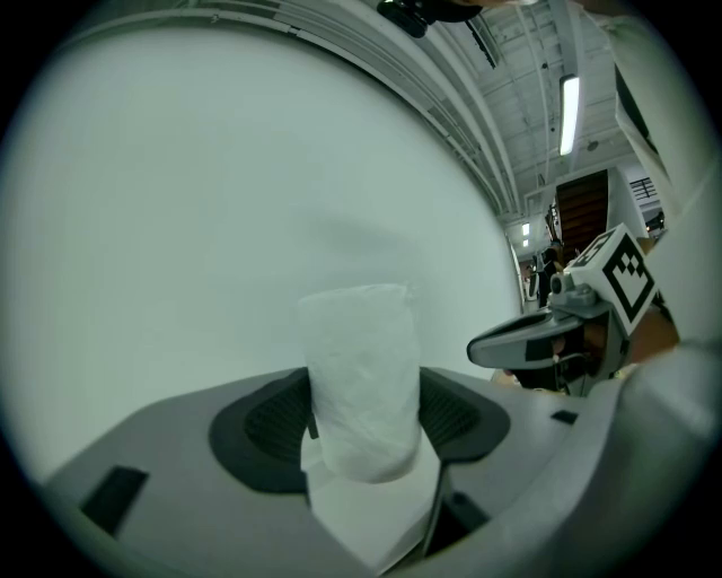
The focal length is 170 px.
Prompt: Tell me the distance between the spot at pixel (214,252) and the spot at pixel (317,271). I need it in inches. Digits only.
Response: 5.9

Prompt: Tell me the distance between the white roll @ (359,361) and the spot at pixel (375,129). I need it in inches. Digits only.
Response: 29.8

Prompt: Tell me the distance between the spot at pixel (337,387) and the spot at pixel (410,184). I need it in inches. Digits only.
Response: 25.6

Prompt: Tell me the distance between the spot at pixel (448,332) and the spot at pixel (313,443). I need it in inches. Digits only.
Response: 18.4

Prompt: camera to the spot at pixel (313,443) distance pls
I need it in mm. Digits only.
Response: 197

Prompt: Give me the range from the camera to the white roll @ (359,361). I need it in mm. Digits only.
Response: 72

